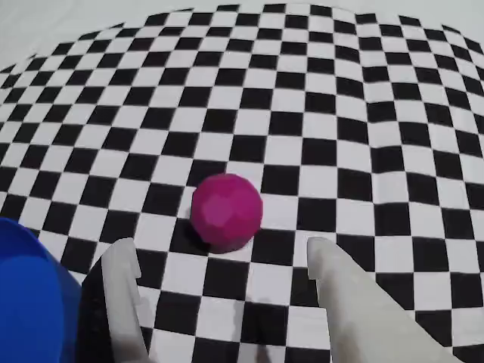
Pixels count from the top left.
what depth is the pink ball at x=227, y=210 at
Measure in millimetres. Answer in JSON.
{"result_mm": 175}
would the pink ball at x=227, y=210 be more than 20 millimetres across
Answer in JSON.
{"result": true}
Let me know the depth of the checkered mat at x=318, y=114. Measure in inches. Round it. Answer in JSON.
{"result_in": 10}
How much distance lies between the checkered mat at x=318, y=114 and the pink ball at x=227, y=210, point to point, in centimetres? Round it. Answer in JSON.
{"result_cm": 10}
